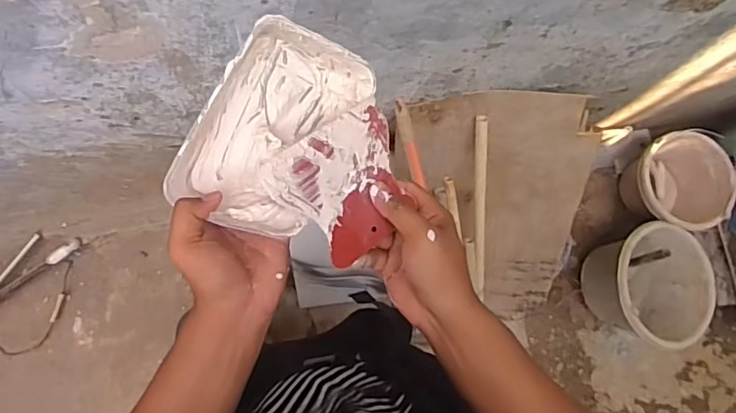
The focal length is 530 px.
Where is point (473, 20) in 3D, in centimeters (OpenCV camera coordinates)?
(13.5, -24.2, 68.8)

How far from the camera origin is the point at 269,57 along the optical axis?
0.444 meters

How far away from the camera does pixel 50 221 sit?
137.0 cm

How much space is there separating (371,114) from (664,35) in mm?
669

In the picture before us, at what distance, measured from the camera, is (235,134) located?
1.450 ft

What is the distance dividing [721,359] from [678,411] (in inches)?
7.96

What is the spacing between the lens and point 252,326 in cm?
41.6

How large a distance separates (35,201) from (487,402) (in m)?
1.089

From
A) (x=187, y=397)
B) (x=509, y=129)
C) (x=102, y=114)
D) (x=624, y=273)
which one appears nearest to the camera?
(x=187, y=397)

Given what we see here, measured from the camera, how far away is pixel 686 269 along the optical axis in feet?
4.757

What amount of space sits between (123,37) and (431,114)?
562mm

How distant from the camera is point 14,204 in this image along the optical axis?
112.1 cm

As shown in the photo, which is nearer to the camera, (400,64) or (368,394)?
(368,394)

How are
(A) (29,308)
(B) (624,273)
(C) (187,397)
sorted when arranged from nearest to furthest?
1. (C) (187,397)
2. (B) (624,273)
3. (A) (29,308)

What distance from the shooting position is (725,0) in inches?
30.85

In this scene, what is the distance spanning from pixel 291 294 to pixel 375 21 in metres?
0.971

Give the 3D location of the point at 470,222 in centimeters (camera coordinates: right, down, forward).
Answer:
(22.0, 3.2, 115.7)

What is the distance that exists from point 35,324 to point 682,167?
185.2 cm

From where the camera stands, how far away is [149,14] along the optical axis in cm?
53.3

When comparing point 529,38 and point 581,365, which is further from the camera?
point 581,365

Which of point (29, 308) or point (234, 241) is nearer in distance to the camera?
point (234, 241)

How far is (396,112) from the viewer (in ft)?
3.010

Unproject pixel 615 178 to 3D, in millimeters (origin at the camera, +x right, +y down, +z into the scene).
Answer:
(725, -85, 1592)
